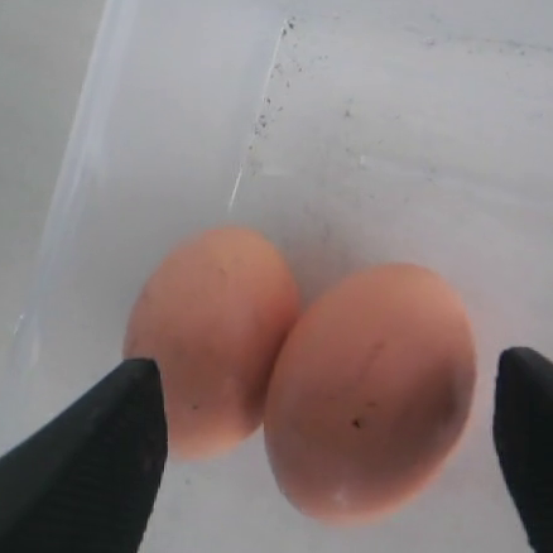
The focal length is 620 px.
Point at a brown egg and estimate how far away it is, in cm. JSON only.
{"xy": [214, 316], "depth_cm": 13.9}
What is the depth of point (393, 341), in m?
0.124
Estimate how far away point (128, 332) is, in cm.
15.0
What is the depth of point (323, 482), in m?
0.122
